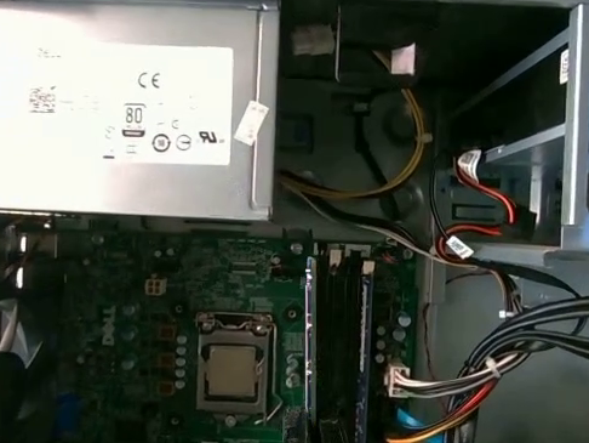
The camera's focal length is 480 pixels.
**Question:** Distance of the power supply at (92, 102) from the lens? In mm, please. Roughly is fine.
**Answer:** 174 mm

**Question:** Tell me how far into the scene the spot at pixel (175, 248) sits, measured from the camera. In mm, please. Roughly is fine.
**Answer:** 315 mm

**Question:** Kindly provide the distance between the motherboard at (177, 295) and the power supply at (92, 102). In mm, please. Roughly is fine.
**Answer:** 167 mm

